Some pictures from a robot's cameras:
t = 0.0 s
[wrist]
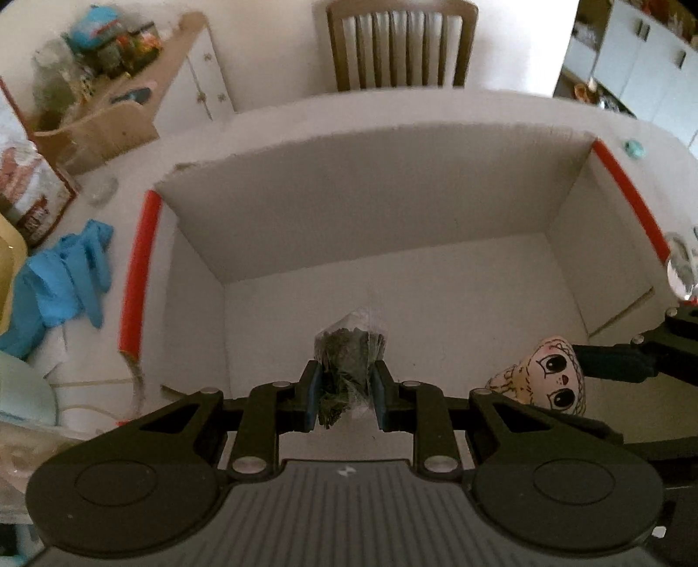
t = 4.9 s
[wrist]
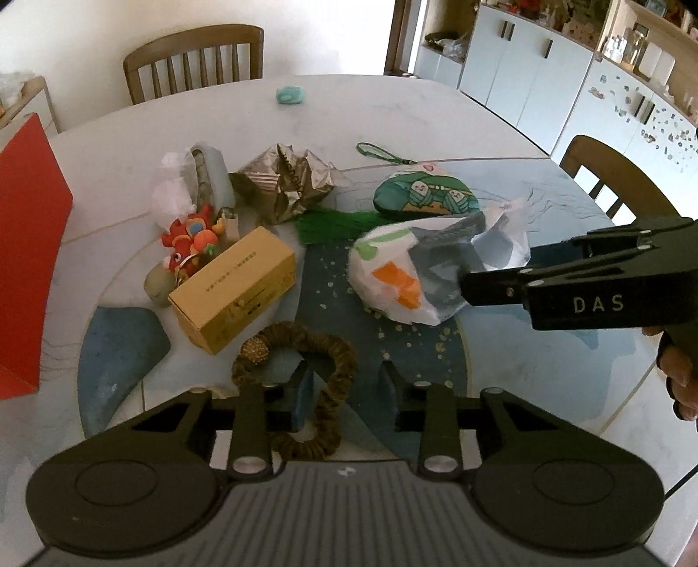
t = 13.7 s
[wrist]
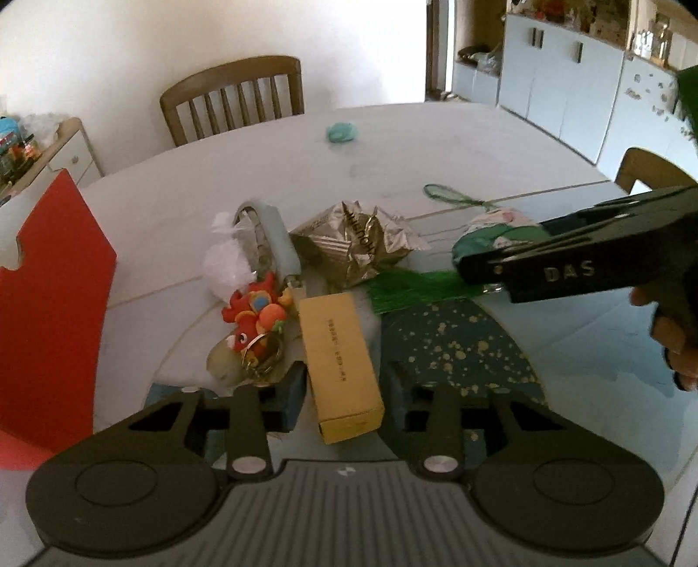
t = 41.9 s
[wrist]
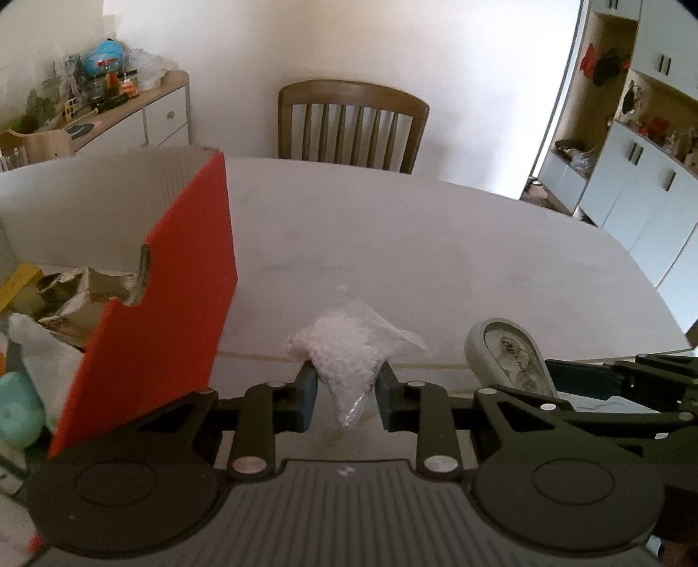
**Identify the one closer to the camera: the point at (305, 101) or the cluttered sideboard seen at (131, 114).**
The cluttered sideboard seen at (131, 114).

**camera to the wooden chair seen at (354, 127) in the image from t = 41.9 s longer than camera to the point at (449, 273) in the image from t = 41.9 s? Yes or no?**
Yes.

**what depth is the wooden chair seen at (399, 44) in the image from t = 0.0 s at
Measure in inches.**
Around 29.7 inches.

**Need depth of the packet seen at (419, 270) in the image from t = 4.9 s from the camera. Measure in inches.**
Around 6.3 inches.

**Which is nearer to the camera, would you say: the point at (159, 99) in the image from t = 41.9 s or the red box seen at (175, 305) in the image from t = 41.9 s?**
The red box seen at (175, 305) in the image from t = 41.9 s.

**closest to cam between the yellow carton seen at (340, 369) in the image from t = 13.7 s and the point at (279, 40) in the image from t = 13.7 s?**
The yellow carton seen at (340, 369) in the image from t = 13.7 s.

